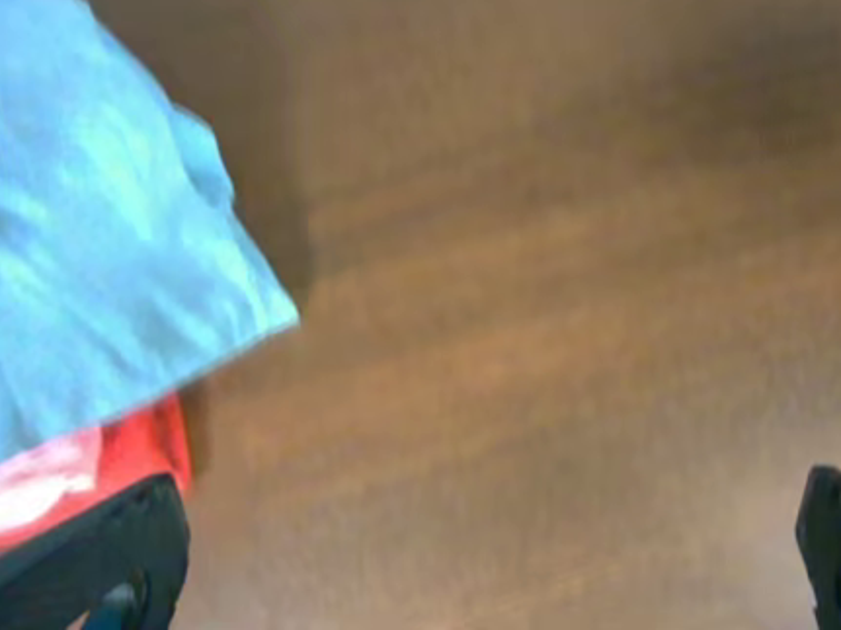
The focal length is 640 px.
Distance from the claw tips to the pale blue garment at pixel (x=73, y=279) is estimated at 19.9 centimeters.
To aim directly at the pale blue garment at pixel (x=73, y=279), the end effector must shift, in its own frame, down.
